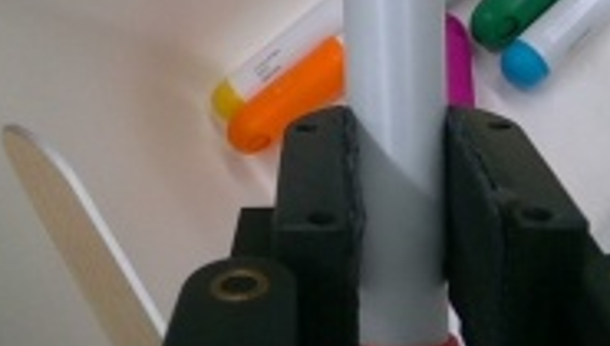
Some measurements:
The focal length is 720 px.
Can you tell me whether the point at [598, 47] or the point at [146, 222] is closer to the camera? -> point at [146, 222]
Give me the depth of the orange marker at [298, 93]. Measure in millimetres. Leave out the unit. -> 229
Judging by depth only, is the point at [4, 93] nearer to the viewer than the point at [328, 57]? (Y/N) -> Y.
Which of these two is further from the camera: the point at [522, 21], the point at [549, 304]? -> point at [522, 21]
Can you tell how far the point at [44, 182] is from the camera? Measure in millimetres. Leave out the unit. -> 145
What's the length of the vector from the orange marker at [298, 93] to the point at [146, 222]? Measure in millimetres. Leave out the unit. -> 73
